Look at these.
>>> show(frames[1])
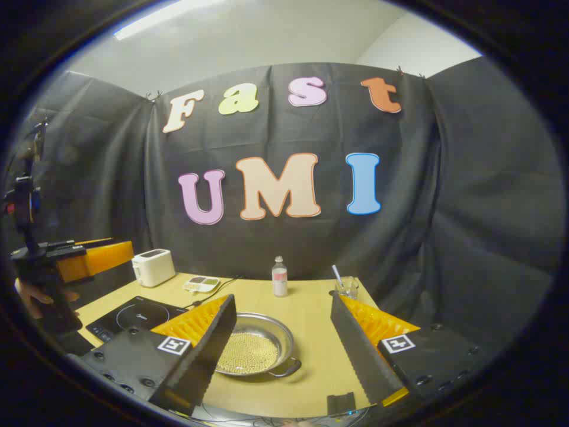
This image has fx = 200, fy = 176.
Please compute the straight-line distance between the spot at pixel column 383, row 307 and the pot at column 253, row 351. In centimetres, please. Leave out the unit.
85.2
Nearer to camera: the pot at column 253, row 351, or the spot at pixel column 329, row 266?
pot at column 253, row 351
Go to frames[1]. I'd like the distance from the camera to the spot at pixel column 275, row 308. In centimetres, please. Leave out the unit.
62.2
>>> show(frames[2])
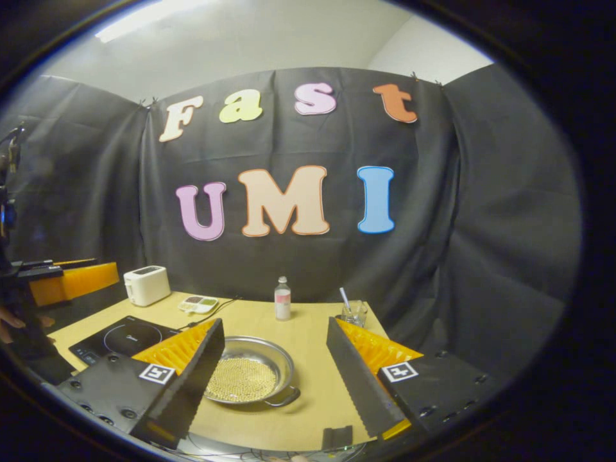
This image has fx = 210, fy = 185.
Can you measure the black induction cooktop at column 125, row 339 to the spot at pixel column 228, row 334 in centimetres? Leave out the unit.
35.2
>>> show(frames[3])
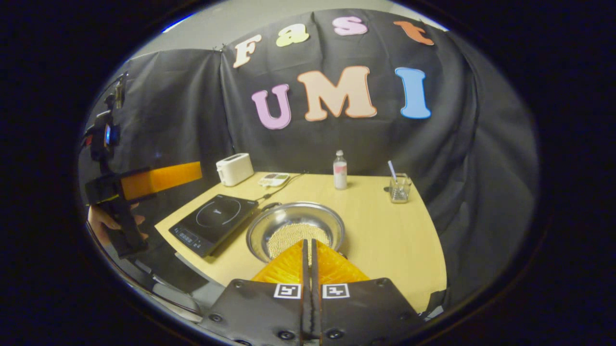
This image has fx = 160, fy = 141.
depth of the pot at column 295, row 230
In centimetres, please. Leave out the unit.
46.8
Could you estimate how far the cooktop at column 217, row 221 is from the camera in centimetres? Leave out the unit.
45.4
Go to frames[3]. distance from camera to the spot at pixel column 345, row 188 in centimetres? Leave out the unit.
70.3
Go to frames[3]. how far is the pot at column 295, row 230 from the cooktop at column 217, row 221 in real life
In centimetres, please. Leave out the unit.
27.6
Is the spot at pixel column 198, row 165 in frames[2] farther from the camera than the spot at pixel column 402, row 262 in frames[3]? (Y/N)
Y
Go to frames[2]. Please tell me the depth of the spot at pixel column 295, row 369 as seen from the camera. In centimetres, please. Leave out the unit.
43.2
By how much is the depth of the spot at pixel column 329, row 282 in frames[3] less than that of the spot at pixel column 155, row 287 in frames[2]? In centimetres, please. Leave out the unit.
61.3
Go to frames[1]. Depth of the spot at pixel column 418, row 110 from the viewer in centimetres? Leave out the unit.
70.6
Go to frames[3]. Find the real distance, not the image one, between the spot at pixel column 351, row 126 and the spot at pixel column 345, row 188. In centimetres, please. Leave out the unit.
35.4
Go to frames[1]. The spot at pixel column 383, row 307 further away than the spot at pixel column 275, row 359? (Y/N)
Y
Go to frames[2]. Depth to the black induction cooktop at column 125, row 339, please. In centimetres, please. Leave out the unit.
32.6
